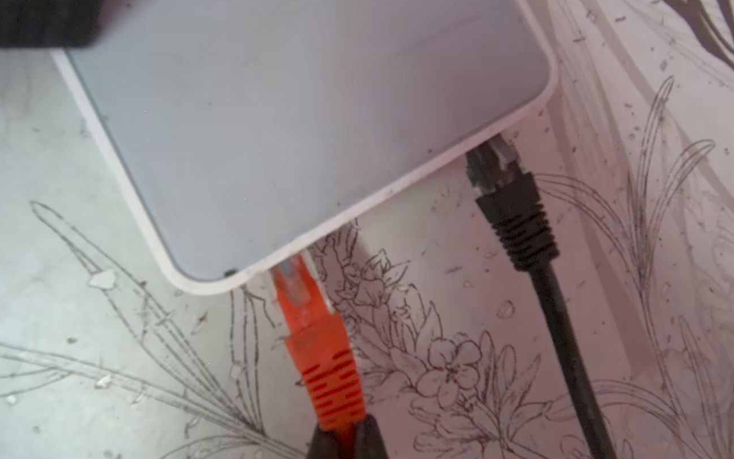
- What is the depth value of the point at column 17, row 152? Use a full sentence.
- The point at column 17, row 152 lies at roughly 8.9 cm from the camera.
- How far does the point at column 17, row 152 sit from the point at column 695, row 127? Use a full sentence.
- The actual distance between the point at column 695, row 127 and the point at column 17, row 152 is close to 22.4 cm.
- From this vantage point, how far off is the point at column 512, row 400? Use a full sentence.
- Along the camera's viewing axis, the point at column 512, row 400 is 13.5 cm out.
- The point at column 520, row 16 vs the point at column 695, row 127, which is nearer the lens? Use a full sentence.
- The nearer to the camera, of the point at column 520, row 16 and the point at column 695, row 127, is the point at column 520, row 16.
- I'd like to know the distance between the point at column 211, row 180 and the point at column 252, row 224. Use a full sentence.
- The 3D distance between the point at column 211, row 180 and the point at column 252, row 224 comes to 1.2 cm.
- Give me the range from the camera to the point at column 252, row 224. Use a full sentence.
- The camera's distance to the point at column 252, row 224 comes out to 8.1 cm.
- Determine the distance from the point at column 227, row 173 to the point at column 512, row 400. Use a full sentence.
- The vector from the point at column 227, row 173 to the point at column 512, row 400 has a length of 11.5 cm.
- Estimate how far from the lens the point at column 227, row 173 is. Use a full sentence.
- The distance from the camera to the point at column 227, row 173 is 8.0 cm.
